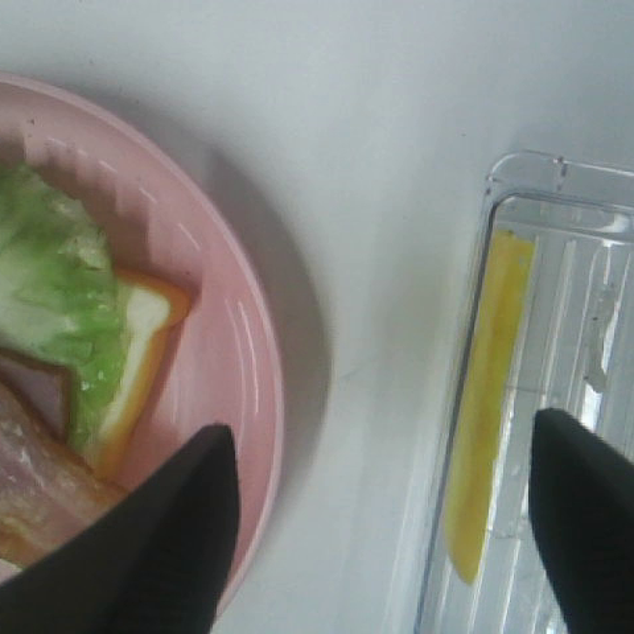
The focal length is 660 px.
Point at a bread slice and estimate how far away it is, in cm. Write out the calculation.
Location: (155, 303)
Edge pixels: (119, 465), (155, 277)
Size in pixels = √((155 - 119)² + (465 - 277)²) = 191 px
Physical size ≈ 6.7 cm
Distance = focal length × physical size / size in pixels = 660 × 6.7 / 191 = 23.2 cm
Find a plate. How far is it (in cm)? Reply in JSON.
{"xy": [167, 231], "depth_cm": 22.7}
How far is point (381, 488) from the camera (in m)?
0.24
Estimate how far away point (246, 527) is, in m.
0.21
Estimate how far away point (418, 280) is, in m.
0.23
